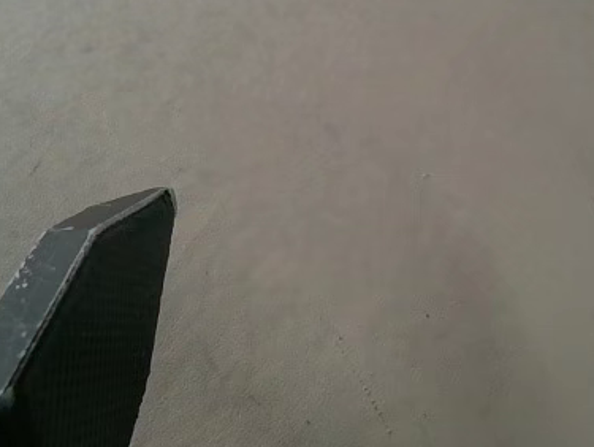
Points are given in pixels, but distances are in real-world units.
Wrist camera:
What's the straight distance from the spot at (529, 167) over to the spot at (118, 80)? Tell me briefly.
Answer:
Around 95 mm.
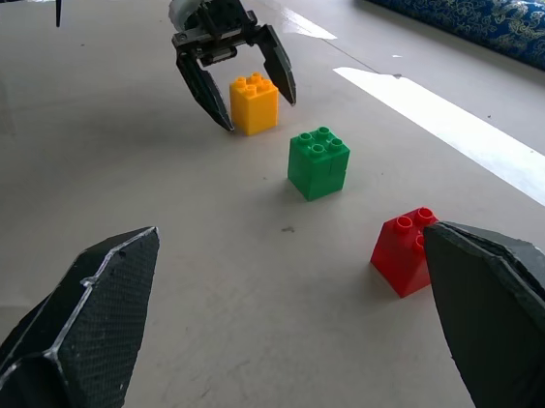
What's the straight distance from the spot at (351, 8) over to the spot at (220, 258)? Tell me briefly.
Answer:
Around 472 mm.
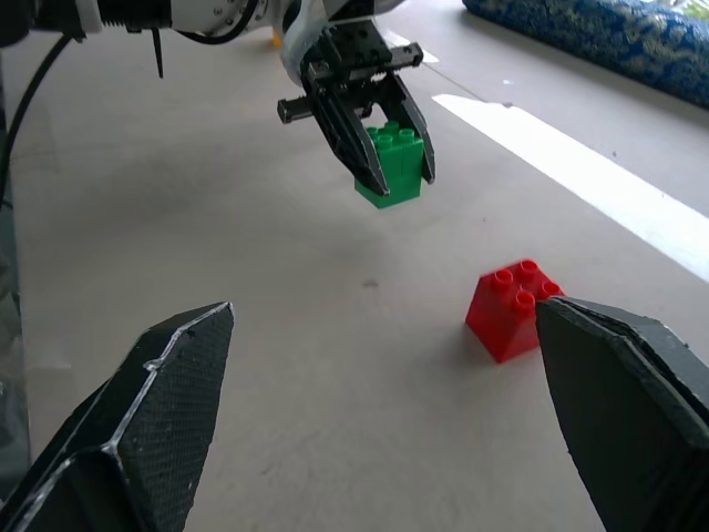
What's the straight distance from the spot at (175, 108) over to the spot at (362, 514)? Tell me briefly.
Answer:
Around 361 mm.
